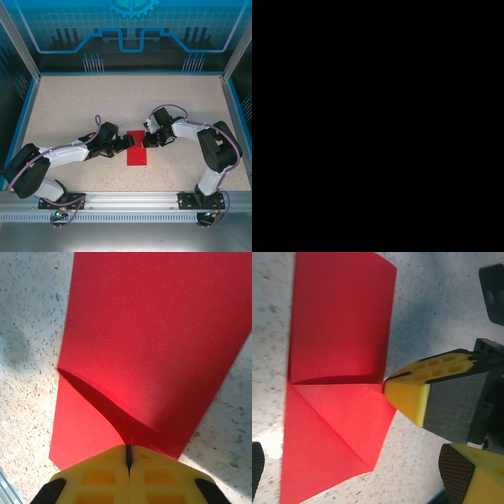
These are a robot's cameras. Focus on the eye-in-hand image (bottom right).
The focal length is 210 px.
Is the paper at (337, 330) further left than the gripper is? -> yep
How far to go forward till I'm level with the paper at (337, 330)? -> 7.8 centimetres
